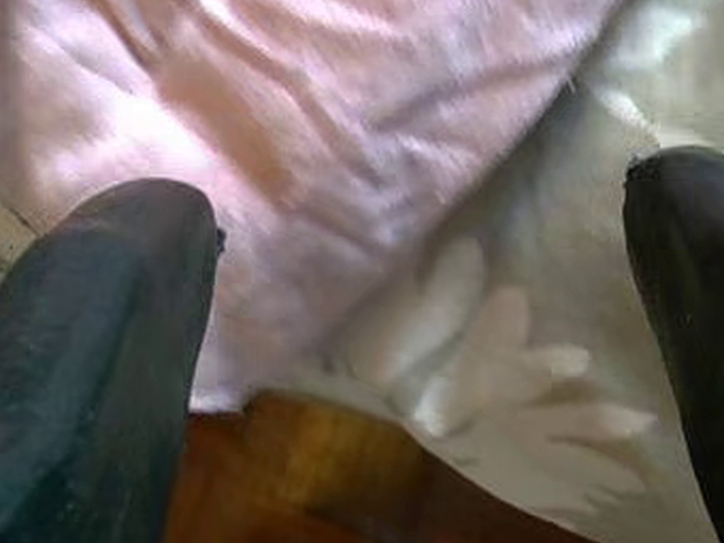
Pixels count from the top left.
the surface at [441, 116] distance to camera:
11.5 centimeters.
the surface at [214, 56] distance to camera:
11.8 centimeters.
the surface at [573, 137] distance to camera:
12.0 centimeters.
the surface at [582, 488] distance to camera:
15.3 centimeters.
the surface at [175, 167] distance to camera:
12.3 centimeters.
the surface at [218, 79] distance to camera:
11.9 centimeters.
